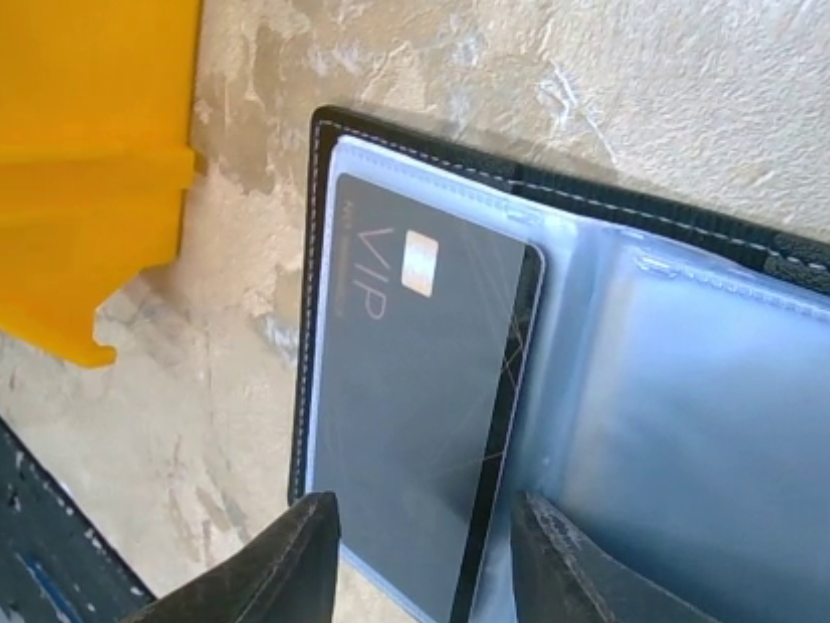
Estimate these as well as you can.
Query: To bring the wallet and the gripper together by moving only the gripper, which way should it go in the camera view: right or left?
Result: right
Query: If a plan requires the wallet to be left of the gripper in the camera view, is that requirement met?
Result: no
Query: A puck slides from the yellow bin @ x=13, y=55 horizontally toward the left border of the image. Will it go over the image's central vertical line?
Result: no
